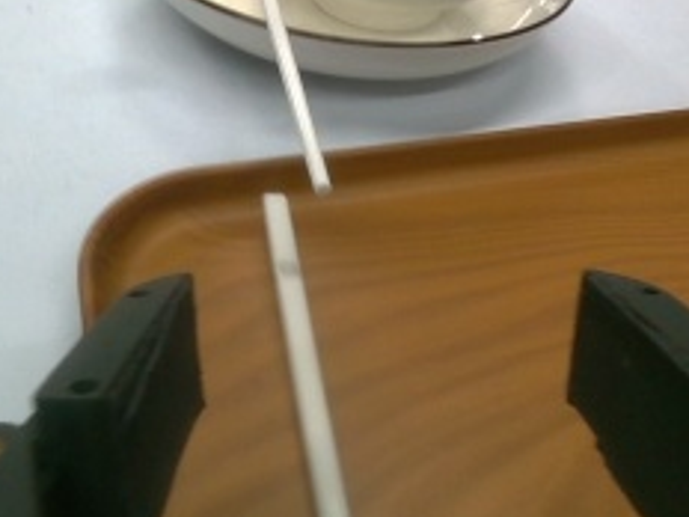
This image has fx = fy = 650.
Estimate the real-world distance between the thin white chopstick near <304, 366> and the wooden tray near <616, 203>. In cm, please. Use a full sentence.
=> A string stretched from the thin white chopstick near <304, 366> to the wooden tray near <616, 203> would measure 12.2 cm.
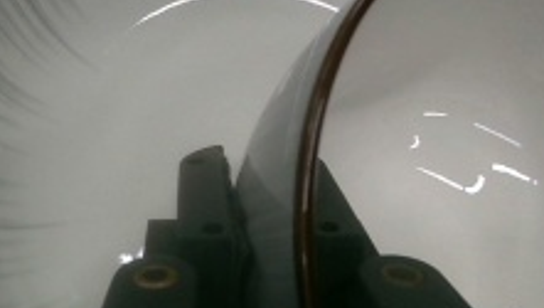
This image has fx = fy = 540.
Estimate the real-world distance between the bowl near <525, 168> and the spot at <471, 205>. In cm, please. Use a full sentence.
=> A string stretched from the bowl near <525, 168> to the spot at <471, 205> would measure 1.6 cm.
